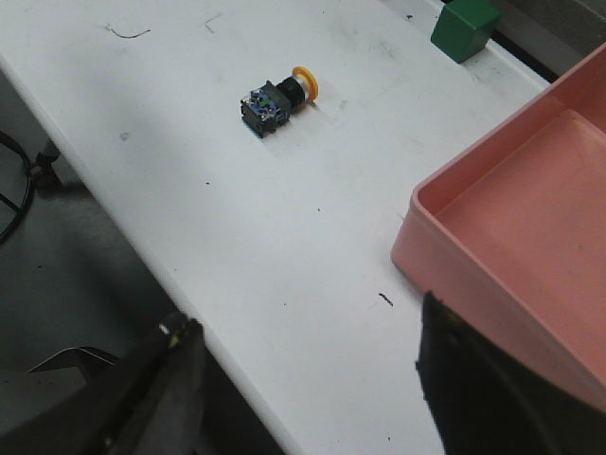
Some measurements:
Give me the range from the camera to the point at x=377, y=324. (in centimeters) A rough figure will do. roughly 39 centimeters
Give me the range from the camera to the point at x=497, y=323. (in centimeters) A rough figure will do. roughly 34 centimeters
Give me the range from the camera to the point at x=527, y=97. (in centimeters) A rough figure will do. roughly 53 centimeters
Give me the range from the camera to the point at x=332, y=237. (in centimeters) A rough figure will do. roughly 42 centimeters
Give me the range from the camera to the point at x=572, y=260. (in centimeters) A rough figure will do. roughly 43 centimeters
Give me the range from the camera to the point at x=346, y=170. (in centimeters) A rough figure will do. roughly 46 centimeters
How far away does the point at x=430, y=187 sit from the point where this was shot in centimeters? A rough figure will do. roughly 35 centimeters
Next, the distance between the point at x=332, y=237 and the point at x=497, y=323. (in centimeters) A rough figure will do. roughly 15 centimeters
